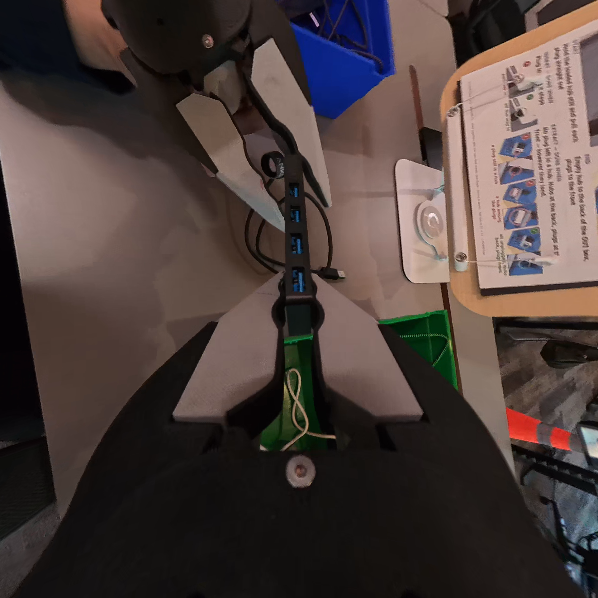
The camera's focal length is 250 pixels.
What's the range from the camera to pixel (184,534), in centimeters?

approximately 4.2 centimeters

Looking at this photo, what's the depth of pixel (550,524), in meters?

approximately 2.318 meters

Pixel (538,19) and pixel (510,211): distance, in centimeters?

approximately 66.8 centimeters

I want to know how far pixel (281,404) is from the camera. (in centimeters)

approximately 8.0 centimeters

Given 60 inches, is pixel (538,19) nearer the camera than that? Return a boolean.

true

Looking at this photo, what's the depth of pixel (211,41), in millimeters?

approximately 141 millimeters

